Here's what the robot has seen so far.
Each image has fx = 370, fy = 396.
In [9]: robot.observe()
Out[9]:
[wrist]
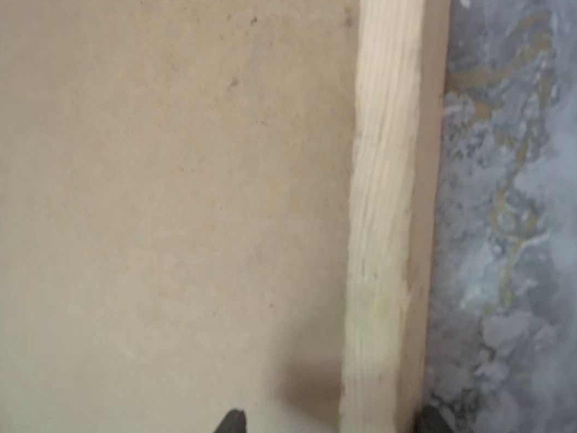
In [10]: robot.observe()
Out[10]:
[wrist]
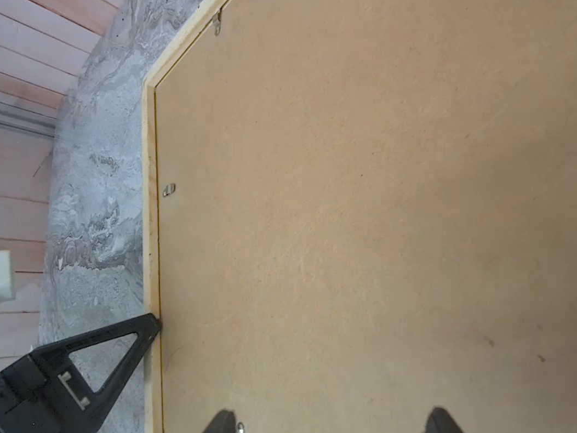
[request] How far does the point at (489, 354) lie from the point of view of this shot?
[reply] 12.8 cm
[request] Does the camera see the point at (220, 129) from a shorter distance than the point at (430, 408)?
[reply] No
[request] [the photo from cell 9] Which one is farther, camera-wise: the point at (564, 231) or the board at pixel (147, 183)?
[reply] The board at pixel (147, 183)
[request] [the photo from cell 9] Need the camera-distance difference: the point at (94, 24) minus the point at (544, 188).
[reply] 7.1 cm
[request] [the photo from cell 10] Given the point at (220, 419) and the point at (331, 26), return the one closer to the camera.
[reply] The point at (220, 419)
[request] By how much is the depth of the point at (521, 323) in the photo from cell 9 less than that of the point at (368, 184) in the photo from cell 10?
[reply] 10.4 cm
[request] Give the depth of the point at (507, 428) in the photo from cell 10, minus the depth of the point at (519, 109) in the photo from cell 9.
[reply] 4.5 cm
